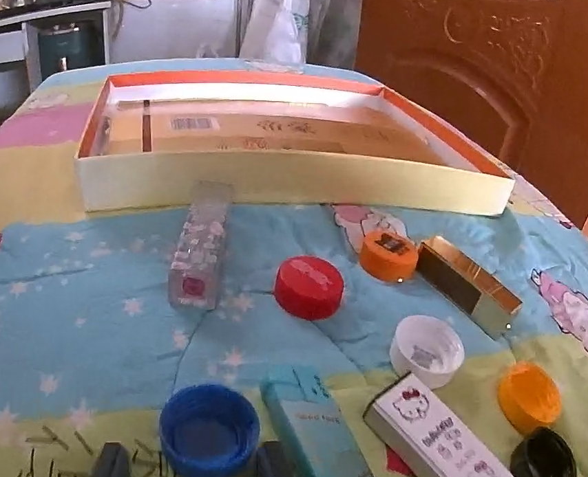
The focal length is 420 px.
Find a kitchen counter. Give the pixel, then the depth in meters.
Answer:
(19, 16), 1.224 meters

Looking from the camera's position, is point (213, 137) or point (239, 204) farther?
point (213, 137)

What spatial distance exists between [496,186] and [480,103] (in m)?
0.604

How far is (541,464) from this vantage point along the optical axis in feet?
0.418

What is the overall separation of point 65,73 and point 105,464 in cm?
66.8

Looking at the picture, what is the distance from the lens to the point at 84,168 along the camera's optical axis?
0.670 feet

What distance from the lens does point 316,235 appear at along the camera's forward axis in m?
0.230

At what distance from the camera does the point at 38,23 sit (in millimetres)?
1339

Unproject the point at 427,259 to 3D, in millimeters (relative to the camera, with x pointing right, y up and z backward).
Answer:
(70, -8, -214)

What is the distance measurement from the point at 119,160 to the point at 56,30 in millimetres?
1732

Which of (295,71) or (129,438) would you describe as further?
(295,71)

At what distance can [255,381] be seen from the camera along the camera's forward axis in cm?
14.5

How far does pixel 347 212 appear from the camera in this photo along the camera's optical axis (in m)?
0.255

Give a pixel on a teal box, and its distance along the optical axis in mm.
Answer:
(326,455), 114 mm

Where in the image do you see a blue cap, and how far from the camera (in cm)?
(209, 431), 11.9 cm

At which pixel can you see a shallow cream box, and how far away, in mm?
(287, 183), 249 mm

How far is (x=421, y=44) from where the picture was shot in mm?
923

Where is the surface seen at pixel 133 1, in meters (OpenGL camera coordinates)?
(-0.676, 1.230, -1.757)

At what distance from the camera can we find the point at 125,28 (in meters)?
1.803

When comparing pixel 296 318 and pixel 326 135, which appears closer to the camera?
pixel 296 318

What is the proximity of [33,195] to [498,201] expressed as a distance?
0.324 m

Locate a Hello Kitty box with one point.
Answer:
(453,470)
